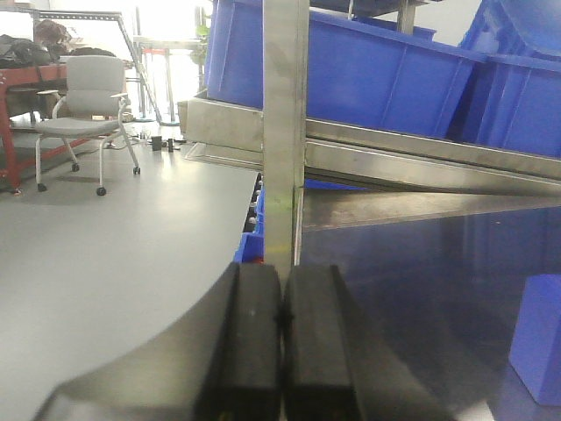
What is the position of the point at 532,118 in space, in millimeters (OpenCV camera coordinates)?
(432, -119, 714)

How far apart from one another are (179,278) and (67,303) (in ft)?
1.31

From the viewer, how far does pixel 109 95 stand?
2.79m

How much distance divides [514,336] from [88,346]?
4.342 ft

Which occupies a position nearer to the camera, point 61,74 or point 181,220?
point 181,220

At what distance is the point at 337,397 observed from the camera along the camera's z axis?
0.230 feet

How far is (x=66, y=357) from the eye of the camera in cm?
130.5

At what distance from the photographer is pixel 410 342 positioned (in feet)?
1.09

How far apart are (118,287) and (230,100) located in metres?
1.19

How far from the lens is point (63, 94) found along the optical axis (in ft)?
9.78

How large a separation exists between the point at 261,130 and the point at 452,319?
413mm

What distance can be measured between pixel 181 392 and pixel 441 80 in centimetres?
77.9

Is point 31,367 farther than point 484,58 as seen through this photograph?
Yes

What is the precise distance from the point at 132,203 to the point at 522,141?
2.13 meters

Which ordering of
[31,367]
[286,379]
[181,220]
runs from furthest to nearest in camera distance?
1. [181,220]
2. [31,367]
3. [286,379]

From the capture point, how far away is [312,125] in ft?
2.24

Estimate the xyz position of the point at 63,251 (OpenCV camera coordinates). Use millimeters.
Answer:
(-905, 264, 1934)

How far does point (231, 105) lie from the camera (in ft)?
2.26

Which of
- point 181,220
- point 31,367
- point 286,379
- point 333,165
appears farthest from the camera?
point 181,220

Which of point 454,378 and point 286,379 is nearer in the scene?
point 286,379

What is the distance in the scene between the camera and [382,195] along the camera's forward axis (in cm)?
65.8

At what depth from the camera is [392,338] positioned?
33.7cm

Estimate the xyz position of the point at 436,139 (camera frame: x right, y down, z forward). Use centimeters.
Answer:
(28.1, -8.8, 72.7)
